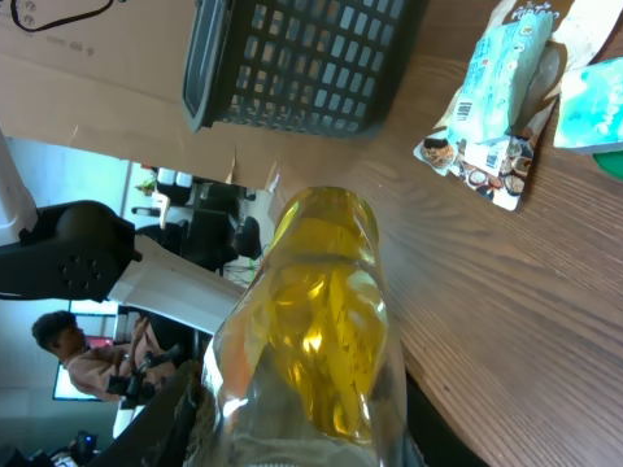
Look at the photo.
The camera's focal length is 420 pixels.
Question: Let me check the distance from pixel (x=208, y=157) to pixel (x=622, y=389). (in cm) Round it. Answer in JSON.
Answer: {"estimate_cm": 85}

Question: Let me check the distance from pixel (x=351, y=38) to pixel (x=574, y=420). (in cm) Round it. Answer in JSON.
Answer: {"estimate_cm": 50}

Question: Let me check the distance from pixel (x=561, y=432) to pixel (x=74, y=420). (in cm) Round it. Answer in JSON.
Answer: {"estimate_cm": 473}

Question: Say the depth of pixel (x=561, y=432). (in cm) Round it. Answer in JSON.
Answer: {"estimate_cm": 35}

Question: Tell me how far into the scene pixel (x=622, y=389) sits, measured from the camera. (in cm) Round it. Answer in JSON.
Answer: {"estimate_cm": 32}

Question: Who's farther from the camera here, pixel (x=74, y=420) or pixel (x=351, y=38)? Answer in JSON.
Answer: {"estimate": "pixel (x=74, y=420)"}

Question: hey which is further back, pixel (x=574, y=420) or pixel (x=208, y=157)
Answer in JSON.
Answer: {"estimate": "pixel (x=208, y=157)"}

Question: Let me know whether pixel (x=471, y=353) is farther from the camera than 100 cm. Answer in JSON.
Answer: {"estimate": false}

